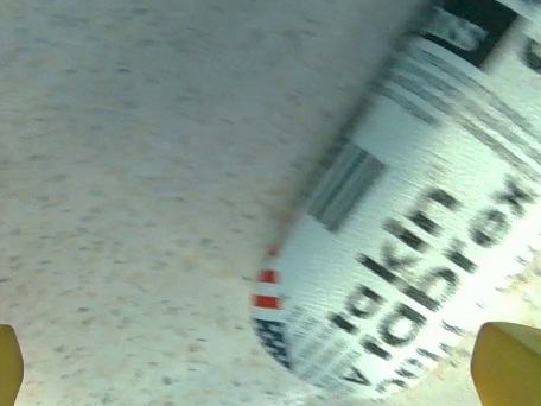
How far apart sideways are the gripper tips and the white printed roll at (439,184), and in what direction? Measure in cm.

right 5.0

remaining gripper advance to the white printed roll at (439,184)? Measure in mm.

38

